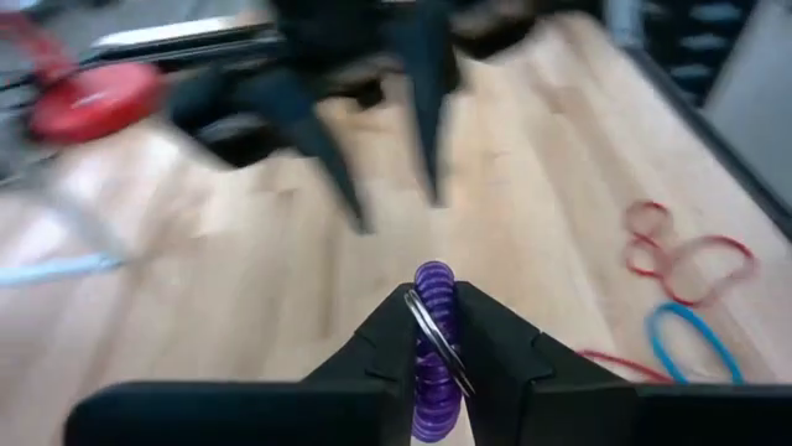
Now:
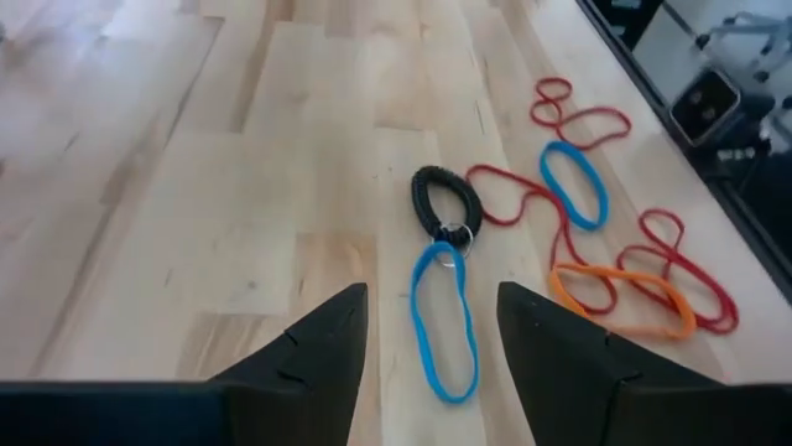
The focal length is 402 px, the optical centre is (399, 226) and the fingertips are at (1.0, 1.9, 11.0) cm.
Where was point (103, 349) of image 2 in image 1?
out of view
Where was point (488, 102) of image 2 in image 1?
[576, 254]
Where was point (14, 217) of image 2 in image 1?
out of view
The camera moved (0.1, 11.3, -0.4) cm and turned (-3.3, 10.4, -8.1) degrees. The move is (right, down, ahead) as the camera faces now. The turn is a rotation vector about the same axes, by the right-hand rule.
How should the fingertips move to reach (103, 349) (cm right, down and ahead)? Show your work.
Same point in image 1: out of view, so can't triangulate
Estimated depth ≈ 17.1 cm
Right of the camera ≈ -12.8 cm
Down from the camera ≈ 5.3 cm
Offset = (right, down, depth) - fingertips = (-12.8, 5.3, 17.1) - (1.0, 1.9, 11.0) = (-13.8, 3.4, 6.1) cm
Between the fingers? no
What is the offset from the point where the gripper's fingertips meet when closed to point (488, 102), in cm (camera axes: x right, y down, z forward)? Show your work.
Same point in image 1: (576, 254)
Lens distortion: small
With the camera's turn undone = (576, 254) rotated by (3.3, -10.4, 8.1) degrees = (491, 248)
Disparity in y = 248 - 102 = 146 px
Pixels from centre = 248 - 226 = 22 px
Depth = (focal length · move down - pixels from centre · move ahead) / disparity = (402 · 11.3 - 22 · (-0.4)) / 146 = (4542.6 - (-8.8)) / 146 = 4551.4 / 146 = 31.2 cm
Right of the camera = (x - centre x) · depth / focal length = (488 - 399) · 31.2 / 402 = 6.9 cm
Down from the camera = (y - centre y) · depth / focal length = (102 - 226) · 31.2 / 402 = -9.6 cm
Offset = (right, down, depth) - fingertips = (6.9, -9.6, 31.2) - (1.0, 1.9, 11.0) = (5.9, -11.5, 20.2) cm
Between the fingers? no
